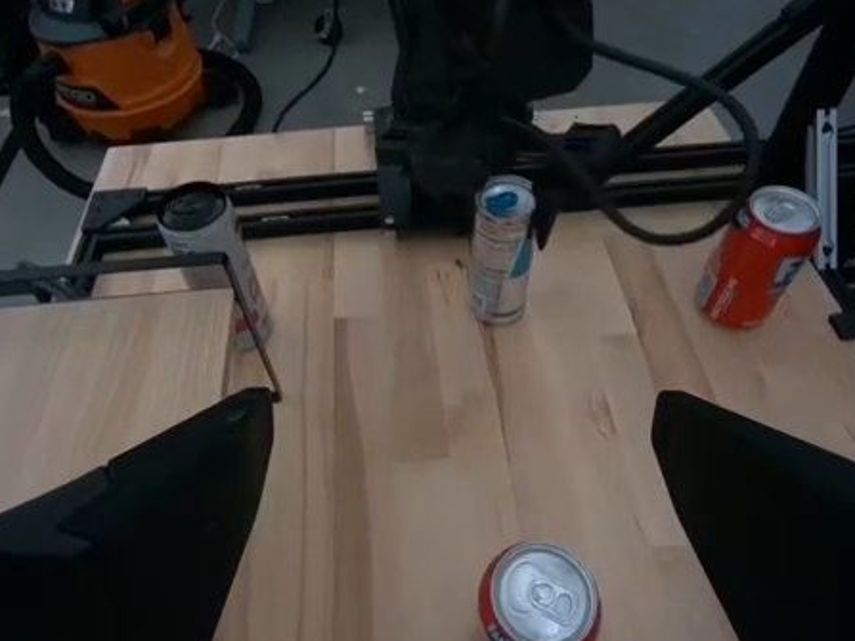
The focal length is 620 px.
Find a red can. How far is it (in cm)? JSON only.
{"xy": [767, 243], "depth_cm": 48.4}
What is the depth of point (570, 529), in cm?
46.1
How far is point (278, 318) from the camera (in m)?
0.599
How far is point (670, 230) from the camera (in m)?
0.651
